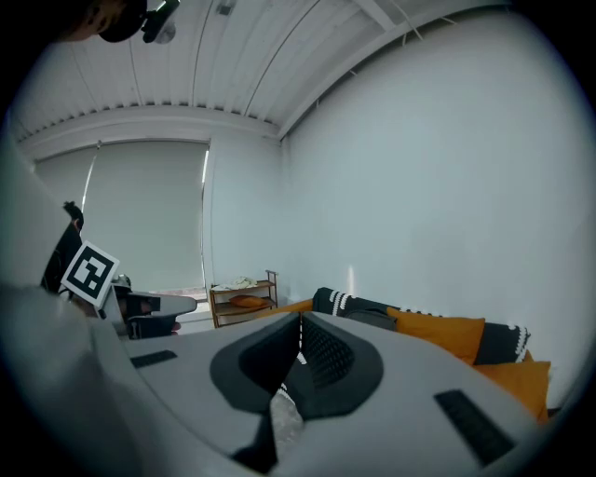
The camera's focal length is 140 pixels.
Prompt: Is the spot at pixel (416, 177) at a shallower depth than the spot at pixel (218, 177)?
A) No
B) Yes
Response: B

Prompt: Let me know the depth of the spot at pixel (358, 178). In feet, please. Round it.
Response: 3ft.

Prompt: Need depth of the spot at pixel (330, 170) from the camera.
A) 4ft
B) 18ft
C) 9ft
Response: A

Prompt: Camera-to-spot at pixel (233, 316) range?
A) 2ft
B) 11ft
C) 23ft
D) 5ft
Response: D

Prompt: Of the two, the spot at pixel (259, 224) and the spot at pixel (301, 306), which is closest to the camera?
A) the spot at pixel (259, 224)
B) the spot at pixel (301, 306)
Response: B

